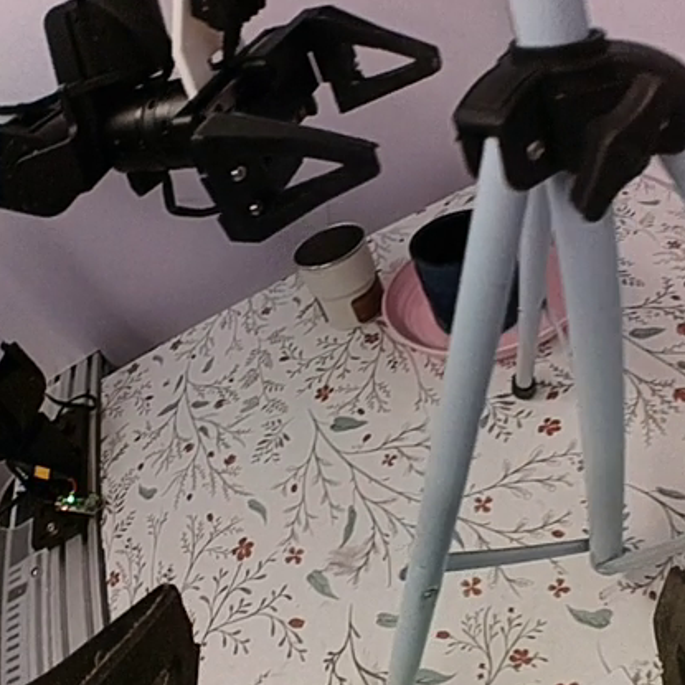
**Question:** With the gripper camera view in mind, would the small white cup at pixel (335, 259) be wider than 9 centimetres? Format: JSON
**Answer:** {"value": false}

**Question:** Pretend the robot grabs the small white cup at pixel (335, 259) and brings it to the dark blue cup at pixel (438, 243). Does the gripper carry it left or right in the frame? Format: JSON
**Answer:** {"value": "right"}

